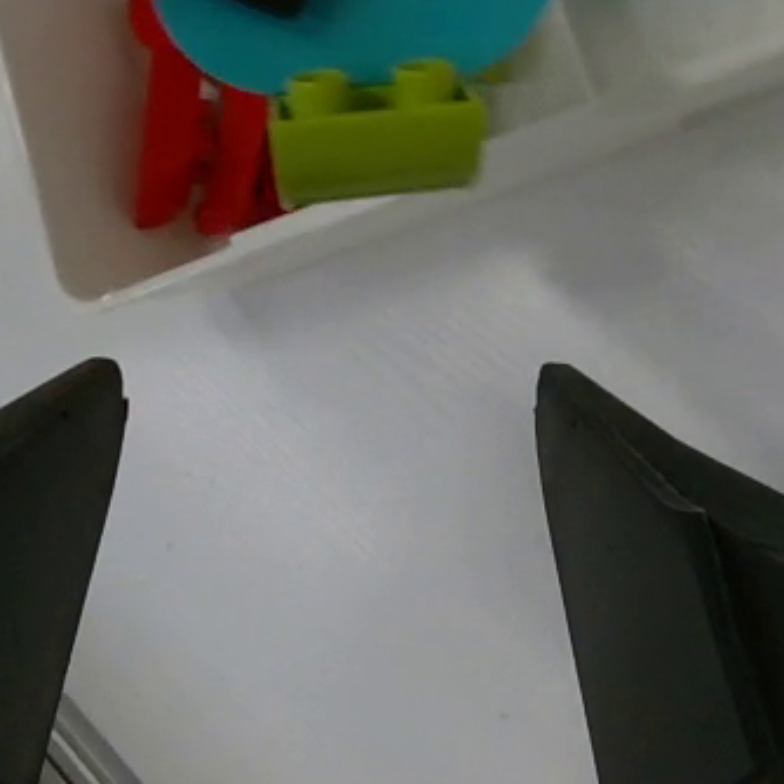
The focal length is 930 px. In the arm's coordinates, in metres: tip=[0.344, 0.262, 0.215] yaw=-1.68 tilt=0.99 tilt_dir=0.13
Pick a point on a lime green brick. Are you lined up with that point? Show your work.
Lime green brick: at (411, 134)
Going straight down, the gripper lands at: (535, 354)
Error right in the picture ~ 0.019 m, after correcting for the viewing angle (in raw pixels, the point is left of the landing spot)
Error up in the picture ~ 0.036 m
Picture right, in the arm's axes = (cos(yaw), sin(yaw)) = (cos(-1.68), sin(-1.68)) = (-0.109, -0.994)
Picture up, in the arm's axes = (-sin(yaw), cos(yaw)) = (0.994, -0.109)
Move = error right * picture right + error up * picture up = 0.019 * (-0.109, -0.994) + 0.036 * (0.994, -0.109) = (0.034, -0.023) m
New position = tip + move = (0.344, 0.262) + (0.034, -0.023) = (0.378, 0.239) m
Distance to move = sqrt(0.034**2 + (-0.023)**2) = 0.041 m
Lined up (within 0.02 m)? 0.041 >= 0.02, so no
